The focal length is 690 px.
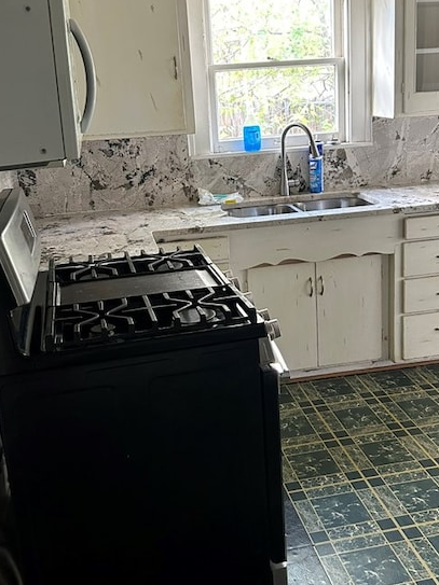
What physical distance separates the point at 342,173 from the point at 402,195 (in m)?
0.41

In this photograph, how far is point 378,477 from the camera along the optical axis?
105 inches

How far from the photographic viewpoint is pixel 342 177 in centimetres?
380

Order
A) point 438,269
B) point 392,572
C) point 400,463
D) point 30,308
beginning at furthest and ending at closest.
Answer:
point 438,269
point 400,463
point 392,572
point 30,308

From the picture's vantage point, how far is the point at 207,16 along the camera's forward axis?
352 centimetres

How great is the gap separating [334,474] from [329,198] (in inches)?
61.6

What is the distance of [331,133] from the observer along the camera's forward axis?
382 cm

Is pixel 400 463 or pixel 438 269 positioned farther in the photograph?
pixel 438 269

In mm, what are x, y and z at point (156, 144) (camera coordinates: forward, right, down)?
(3547, -326, -771)

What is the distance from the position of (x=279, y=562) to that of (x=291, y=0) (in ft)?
9.44

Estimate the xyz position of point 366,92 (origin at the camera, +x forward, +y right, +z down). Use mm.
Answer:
(3749, 818, -1119)

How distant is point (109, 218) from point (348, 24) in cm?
167

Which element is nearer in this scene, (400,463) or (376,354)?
(400,463)

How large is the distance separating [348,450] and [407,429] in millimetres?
320

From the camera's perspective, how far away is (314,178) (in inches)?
144

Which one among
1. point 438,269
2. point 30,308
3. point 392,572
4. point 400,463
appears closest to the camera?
point 30,308

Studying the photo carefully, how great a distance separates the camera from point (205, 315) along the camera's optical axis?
1691mm

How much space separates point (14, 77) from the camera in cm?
134

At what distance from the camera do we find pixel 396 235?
10.9 ft

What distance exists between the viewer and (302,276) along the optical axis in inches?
131

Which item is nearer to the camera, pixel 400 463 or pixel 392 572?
pixel 392 572

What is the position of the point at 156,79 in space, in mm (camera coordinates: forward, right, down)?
(3138, -290, -991)

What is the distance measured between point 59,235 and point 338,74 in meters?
1.81
